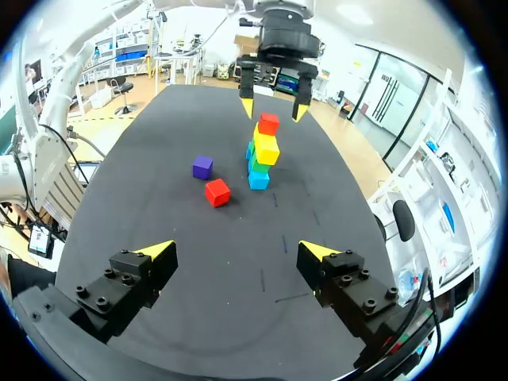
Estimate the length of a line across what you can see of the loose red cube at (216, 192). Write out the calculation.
Physical span ~ 4.5 cm
Opposite edges: (210, 181), (224, 204)
Span in the image = sqrt((224 - 210)**2 + (204 - 181)**2) = 27 px
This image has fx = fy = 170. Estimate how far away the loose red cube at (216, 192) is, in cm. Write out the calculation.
Depth = focal length * physical span / span in the image = 170 * 4.5 / 27 = 28.3 cm
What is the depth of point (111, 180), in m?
0.257
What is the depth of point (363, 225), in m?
0.318
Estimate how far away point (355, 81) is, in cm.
321.0
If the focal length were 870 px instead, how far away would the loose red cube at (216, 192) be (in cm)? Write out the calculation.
Depth = focal length * physical span / span in the image = 870 * 4.5 / 27 = 145.0 cm
